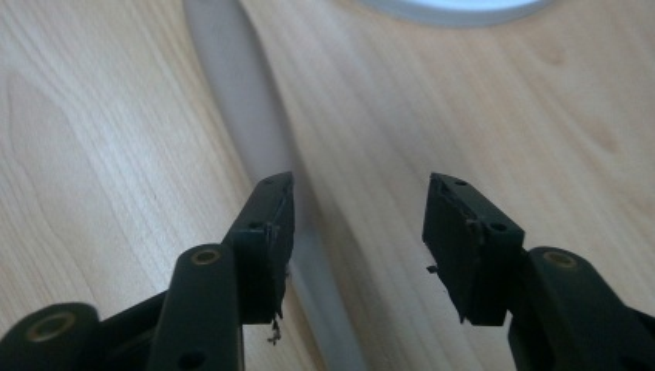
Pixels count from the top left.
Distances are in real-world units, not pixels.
how far is it pixel (288, 102) to pixel (654, 200)
Answer:
0.185 m
how far is it pixel (424, 178) to pixel (584, 99)
Answer:
0.095 m
how far is it pixel (501, 255) to pixel (451, 16)
Answer:
0.130 m
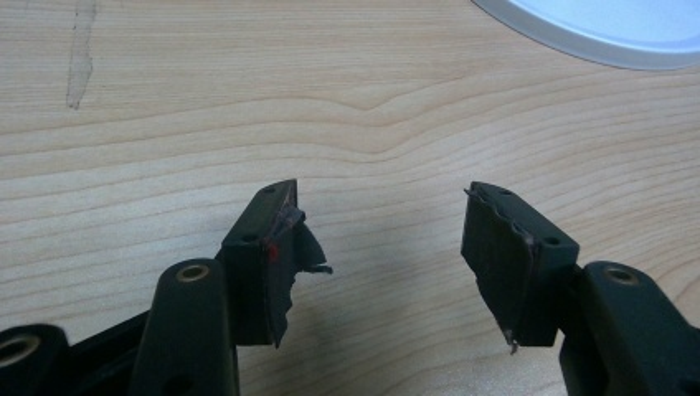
how far is it pixel (661, 256) to pixel (217, 68)
Answer:
0.210 m
how far is it pixel (605, 325) to pixel (557, 117)
Answer:
0.150 m
how far is it pixel (444, 94) to pixel (81, 249)
Answer:
0.164 m
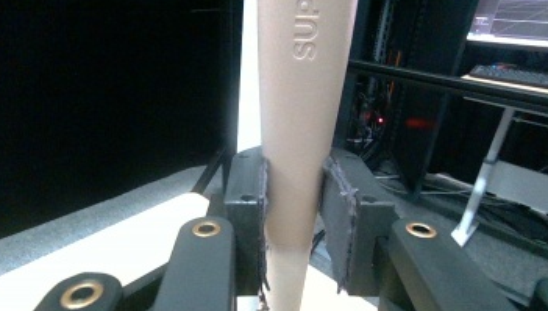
how far is it pixel (32, 53) to pixel (455, 144)
Answer:
1.821 m
how far is it pixel (61, 75) to pixel (417, 214)
Answer:
1.535 m
how far is it pixel (456, 232) to pixel (61, 67)
Answer:
1.610 m
